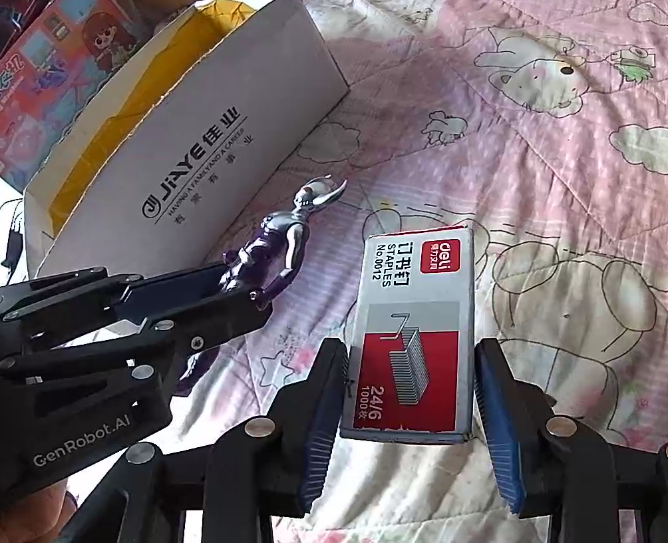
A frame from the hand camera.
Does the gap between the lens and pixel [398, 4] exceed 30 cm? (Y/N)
Y
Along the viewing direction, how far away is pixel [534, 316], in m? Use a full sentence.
Pixel [534, 316] lies at roughly 0.197 m from the camera.
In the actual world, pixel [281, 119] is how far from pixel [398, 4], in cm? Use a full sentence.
Pixel [281, 119] and pixel [398, 4] are 24.9 cm apart.
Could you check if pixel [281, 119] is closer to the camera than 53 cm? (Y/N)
Y
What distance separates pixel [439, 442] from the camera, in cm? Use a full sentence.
The distance between the lens and pixel [439, 442] is 10.0 cm.
